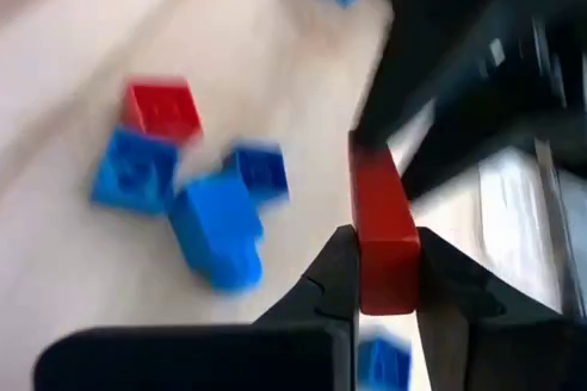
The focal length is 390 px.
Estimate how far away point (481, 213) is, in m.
0.42
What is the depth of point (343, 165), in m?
0.31
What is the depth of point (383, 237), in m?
0.09
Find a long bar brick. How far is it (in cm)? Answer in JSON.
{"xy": [379, 230], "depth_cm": 9.1}
